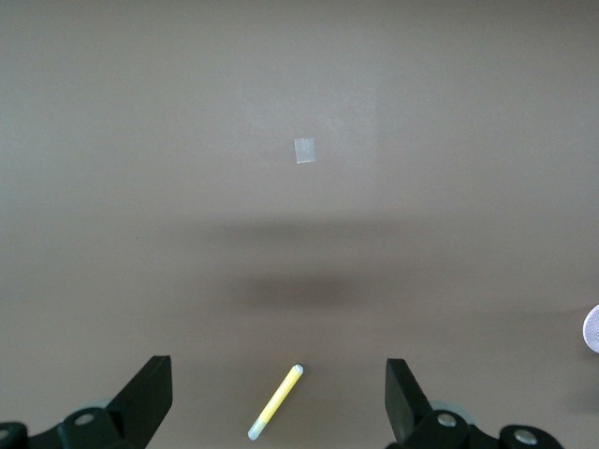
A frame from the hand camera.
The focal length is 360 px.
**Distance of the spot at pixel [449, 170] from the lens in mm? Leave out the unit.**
462

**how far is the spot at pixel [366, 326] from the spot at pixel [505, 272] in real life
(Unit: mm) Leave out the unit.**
200

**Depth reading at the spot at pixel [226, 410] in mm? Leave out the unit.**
527

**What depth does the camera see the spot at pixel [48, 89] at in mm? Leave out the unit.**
457

